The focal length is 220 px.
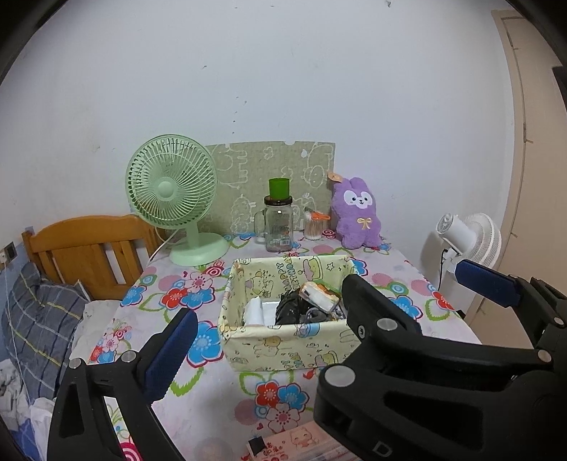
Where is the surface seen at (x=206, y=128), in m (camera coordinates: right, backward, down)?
(-0.225, -0.575, -0.303)

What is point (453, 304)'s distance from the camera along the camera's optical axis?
1.041 meters

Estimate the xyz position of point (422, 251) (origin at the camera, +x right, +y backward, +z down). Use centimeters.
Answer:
(60.3, -82.2, 8.0)

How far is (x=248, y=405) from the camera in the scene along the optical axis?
21.1 centimetres

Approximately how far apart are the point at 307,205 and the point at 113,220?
0.665 m

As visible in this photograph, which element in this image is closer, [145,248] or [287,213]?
[287,213]

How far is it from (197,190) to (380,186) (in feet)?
1.897

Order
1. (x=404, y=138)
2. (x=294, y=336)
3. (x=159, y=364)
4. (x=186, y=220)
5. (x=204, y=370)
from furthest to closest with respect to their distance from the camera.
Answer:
(x=404, y=138)
(x=186, y=220)
(x=204, y=370)
(x=294, y=336)
(x=159, y=364)

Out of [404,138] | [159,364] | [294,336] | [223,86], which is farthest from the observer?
[404,138]

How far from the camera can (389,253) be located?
22.51 inches

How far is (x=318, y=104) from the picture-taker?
0.582m

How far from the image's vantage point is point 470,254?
58.8cm

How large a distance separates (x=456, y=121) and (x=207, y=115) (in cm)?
92.8

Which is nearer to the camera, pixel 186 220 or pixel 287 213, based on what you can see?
pixel 186 220

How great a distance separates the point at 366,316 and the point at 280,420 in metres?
0.228

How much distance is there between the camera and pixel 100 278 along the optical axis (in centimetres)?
67.4

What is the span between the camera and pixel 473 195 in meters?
0.752

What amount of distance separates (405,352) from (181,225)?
50.6 centimetres

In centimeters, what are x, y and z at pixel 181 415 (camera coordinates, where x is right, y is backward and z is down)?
(-13.3, -18.4, 23.1)

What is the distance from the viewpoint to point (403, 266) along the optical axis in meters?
0.501

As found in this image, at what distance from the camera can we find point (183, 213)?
444 mm

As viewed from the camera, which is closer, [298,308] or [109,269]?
[298,308]

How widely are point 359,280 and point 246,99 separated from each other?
24.76 inches
